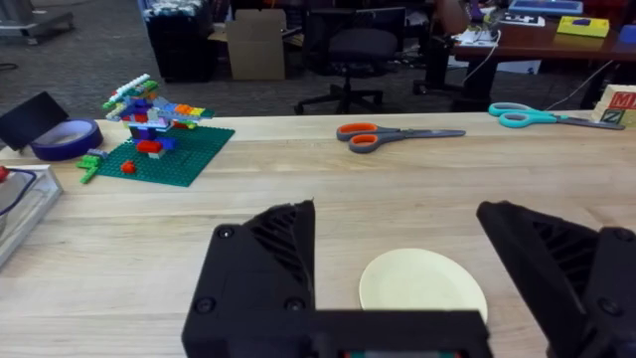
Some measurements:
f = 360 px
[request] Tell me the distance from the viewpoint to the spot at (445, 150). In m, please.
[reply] Around 0.557 meters.
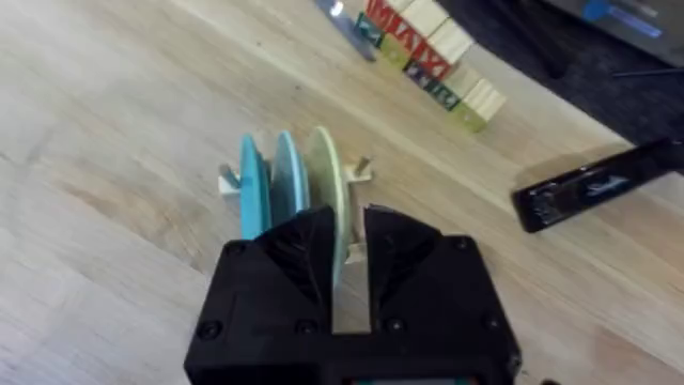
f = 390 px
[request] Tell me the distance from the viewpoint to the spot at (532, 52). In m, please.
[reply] Around 1.403 meters.
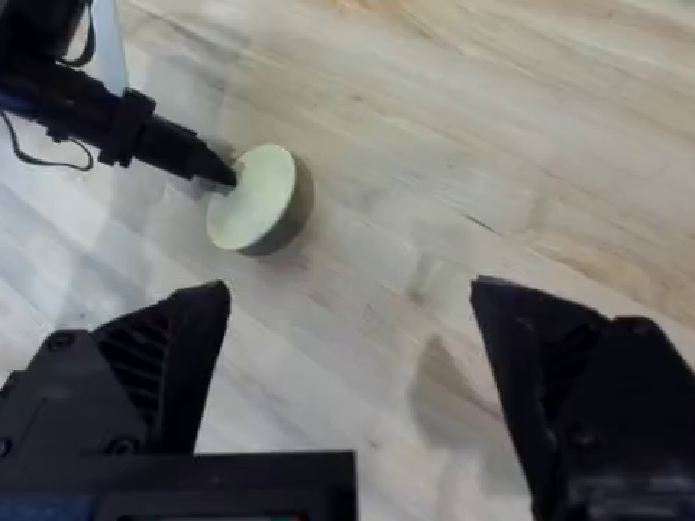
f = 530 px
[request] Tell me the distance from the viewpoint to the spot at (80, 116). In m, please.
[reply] Around 0.445 meters.
